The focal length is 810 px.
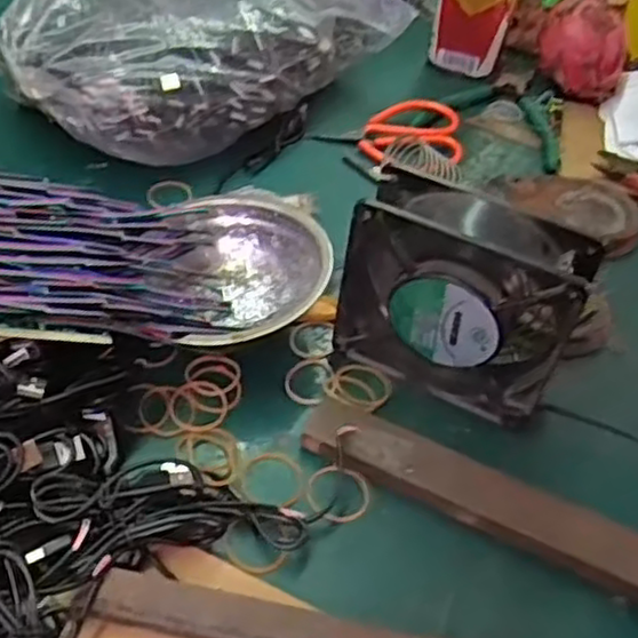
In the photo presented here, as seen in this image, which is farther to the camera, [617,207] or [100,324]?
[617,207]

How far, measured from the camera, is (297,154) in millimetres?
621

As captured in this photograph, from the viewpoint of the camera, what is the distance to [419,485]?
1.367 ft

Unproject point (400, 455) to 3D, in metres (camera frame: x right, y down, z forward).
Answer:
(0.042, 0.072, 0.428)

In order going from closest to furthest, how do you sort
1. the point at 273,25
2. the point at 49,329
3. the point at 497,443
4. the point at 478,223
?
the point at 49,329
the point at 478,223
the point at 497,443
the point at 273,25

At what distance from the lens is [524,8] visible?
77.0 centimetres

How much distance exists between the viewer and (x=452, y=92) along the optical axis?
737 mm

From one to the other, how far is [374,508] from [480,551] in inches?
2.20

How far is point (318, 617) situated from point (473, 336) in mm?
163

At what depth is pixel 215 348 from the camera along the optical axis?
0.431 meters

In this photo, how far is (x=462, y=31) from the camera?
699 millimetres

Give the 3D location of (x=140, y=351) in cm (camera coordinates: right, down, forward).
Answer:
(-10.5, 1.9, 46.7)

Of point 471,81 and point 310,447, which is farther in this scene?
point 471,81

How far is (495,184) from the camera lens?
60.2cm

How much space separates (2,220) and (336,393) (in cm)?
20.7

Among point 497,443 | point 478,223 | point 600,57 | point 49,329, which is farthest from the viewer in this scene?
point 600,57

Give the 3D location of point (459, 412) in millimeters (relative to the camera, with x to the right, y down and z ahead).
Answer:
(80, 53, 469)

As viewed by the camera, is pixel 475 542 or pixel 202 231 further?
pixel 202 231

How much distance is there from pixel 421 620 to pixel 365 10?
47.0 cm

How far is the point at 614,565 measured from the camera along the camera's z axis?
40.1 cm

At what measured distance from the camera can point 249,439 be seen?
44.2 centimetres

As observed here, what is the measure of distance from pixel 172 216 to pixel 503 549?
0.900 ft

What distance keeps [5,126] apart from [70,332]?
1.045 ft
